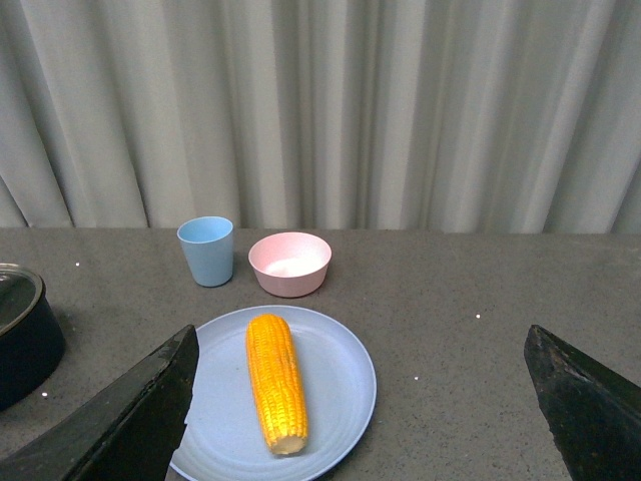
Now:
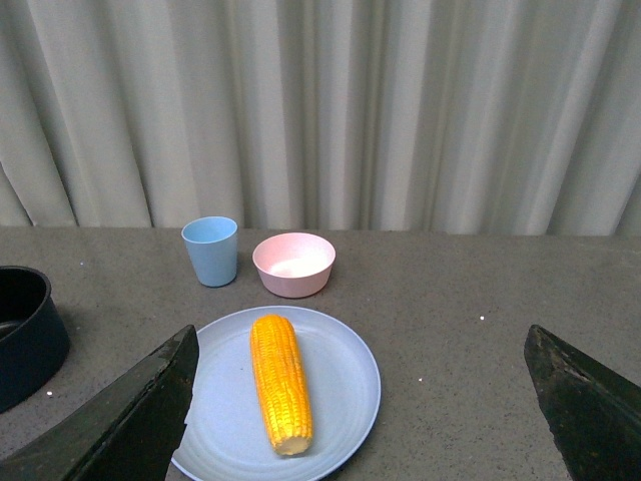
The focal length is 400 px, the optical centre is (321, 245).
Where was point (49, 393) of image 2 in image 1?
[44, 394]
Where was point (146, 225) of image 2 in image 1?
[142, 226]
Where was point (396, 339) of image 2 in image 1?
[392, 337]
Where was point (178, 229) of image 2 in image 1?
[174, 230]
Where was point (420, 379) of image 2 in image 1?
[416, 377]
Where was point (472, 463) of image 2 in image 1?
[467, 461]
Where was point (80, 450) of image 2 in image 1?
on the gripper
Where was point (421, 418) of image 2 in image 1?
[416, 416]
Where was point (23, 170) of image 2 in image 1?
[18, 171]
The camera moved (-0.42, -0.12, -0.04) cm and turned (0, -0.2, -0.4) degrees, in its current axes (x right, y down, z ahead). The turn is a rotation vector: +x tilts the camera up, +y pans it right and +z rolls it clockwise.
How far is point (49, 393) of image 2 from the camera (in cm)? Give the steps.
In image 1: (44, 394)
Lens distortion: small
With the camera's turn undone = (44, 394) rotated by (0, 0.2, 0.4) degrees = (45, 392)
Shift in x = 45 - 49 = -4 px, too small to triangulate
Depth ~ 42.4 cm
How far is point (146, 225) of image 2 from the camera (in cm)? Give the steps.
In image 1: (142, 226)
Lens distortion: small
With the camera's turn undone = (142, 226) rotated by (0, 0.2, 0.4) degrees = (144, 225)
Shift in x = 144 - 146 = -2 px, too small to triangulate
Depth ~ 75.5 cm
